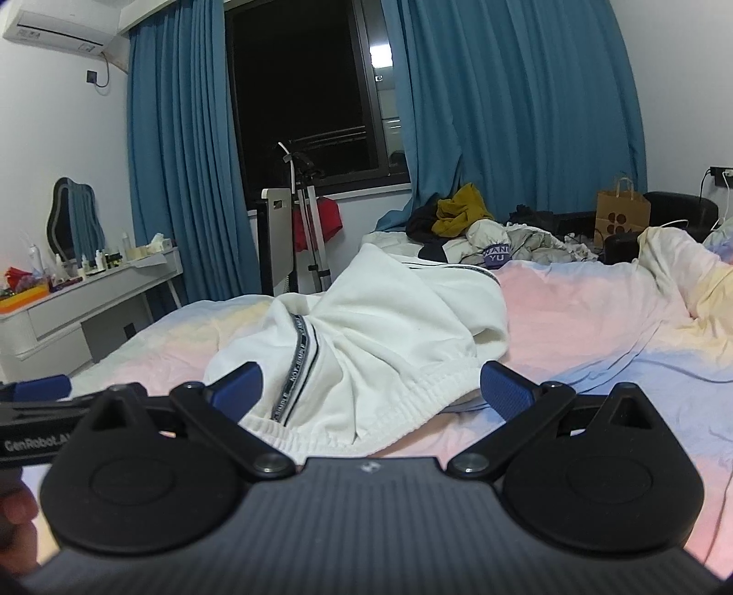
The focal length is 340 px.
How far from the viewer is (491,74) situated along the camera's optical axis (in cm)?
150.4

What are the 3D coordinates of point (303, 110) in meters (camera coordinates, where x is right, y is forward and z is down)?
(-0.420, 1.859, -1.067)

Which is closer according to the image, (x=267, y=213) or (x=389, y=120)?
(x=267, y=213)

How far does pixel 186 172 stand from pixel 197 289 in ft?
2.46

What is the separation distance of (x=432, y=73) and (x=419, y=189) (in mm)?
646

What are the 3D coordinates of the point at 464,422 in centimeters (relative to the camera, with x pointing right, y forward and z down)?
(10.8, 36.0, 15.9)

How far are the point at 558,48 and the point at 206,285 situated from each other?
8.536 ft

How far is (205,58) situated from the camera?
1.61 metres

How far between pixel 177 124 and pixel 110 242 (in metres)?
0.88

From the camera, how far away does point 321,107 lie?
72.68 inches

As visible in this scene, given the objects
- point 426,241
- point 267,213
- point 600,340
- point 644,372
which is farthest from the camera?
point 426,241

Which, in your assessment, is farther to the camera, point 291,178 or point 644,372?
point 291,178

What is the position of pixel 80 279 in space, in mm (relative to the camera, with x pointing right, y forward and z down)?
(-1376, 1165, -25)

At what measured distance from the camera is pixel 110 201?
169.7 cm

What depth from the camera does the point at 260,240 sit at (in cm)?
115.2

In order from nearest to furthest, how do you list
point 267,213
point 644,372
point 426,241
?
point 644,372
point 267,213
point 426,241

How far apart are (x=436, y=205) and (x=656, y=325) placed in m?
1.25

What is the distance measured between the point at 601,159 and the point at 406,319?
1870 mm

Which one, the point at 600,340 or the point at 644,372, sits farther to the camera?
the point at 600,340

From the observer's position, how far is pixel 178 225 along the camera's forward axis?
6.240ft

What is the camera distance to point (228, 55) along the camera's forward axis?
68.38 inches

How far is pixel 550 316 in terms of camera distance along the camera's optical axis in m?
0.53

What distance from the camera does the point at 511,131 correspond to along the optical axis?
157.1 centimetres
